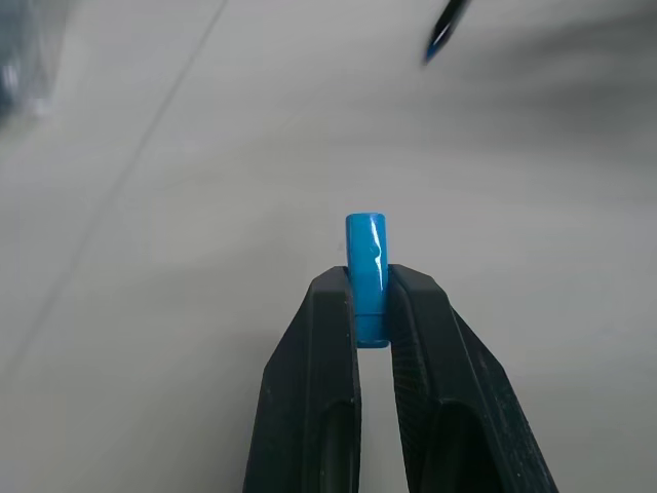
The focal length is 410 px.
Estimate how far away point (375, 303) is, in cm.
9.0
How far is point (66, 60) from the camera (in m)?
0.264
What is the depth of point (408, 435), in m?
0.070
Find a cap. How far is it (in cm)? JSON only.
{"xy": [365, 269], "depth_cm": 9.2}
